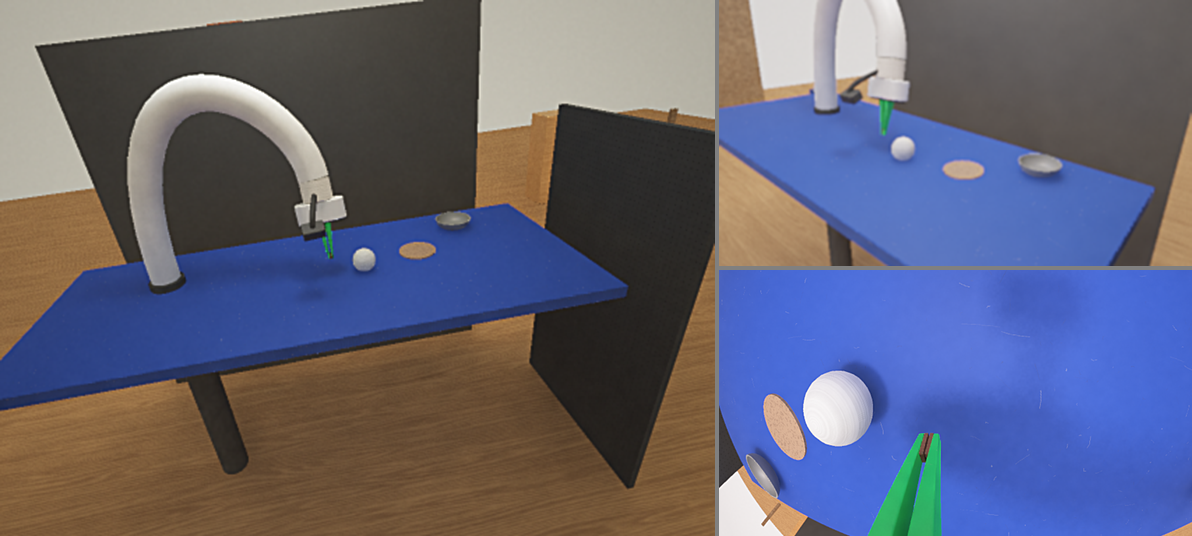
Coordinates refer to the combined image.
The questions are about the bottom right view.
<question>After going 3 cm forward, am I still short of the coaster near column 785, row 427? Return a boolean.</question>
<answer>true</answer>
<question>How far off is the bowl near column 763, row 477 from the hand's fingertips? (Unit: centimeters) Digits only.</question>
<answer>44.6</answer>
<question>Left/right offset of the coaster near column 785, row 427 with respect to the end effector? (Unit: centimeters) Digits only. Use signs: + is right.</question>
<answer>-21.9</answer>
